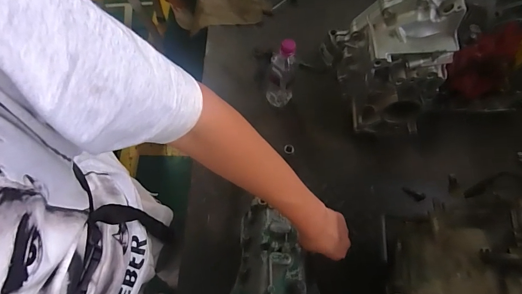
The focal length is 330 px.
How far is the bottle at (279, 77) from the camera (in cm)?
78.3
